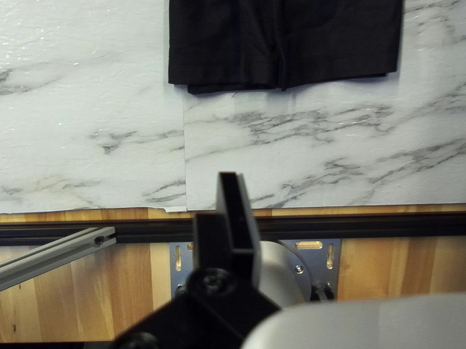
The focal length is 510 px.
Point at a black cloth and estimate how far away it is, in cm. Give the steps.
Pixel: (285, 3)
Opposite edges: (169, 7), (402, 7)
Apparent size = 402 − 169 = 233 px
True size ≈ 21.0 cm
Distance = focal length × true size ÷ apparent size = 510 × 21.0 ÷ 233 = 46.0 cm
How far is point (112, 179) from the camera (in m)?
0.532
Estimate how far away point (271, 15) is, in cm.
45.5
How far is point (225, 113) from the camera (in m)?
0.505
